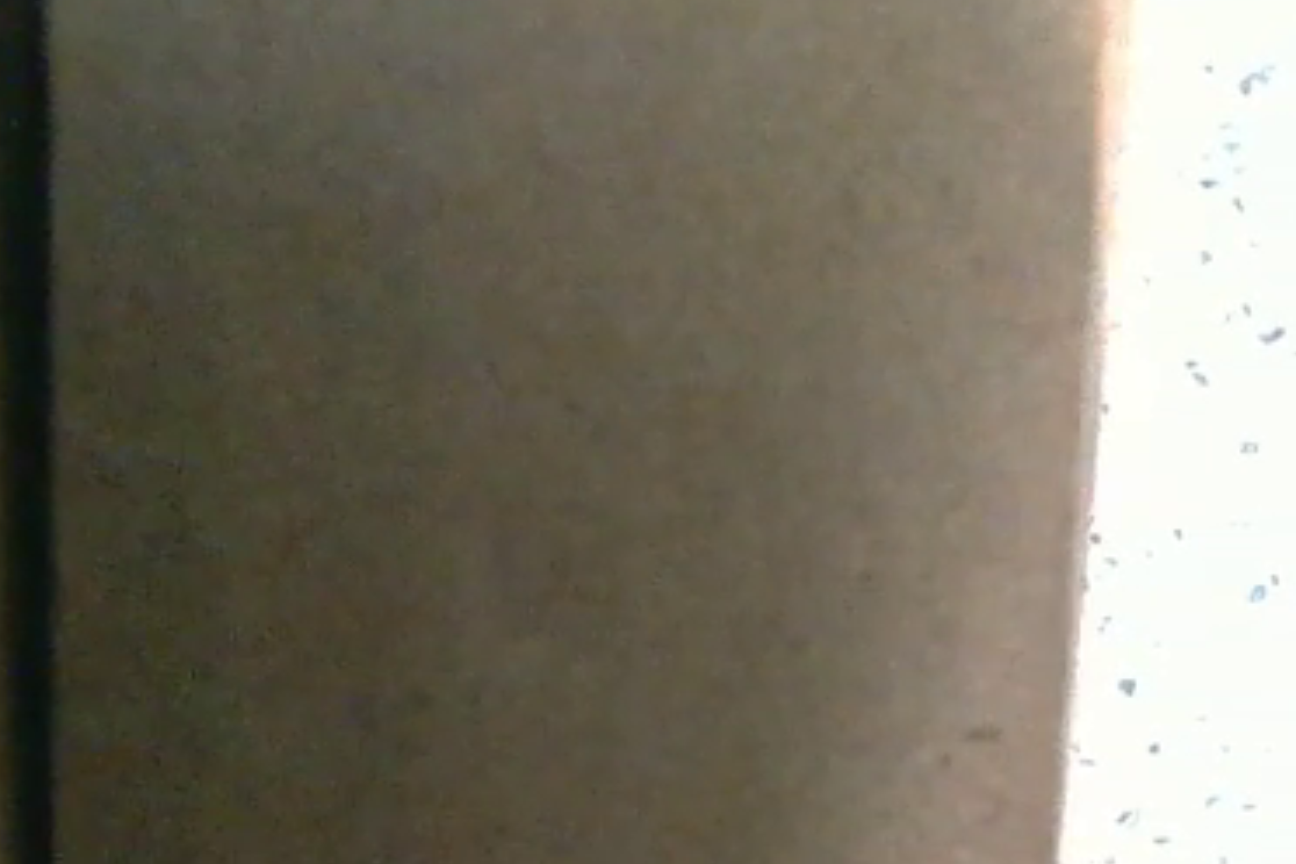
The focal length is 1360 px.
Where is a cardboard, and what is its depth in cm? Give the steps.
Position in the image: (580, 203)
Edge pixels: (60, 641), (1067, 641)
Size in pixels = 1067 - 60 = 1007 px
Actual size ≈ 4.3 cm
Depth = focal length * actual size / size in pixels = 1360 * 4.3 / 1007 = 5.8 cm
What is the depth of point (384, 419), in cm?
5.5
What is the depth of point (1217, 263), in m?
0.202
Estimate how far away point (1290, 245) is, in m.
0.200
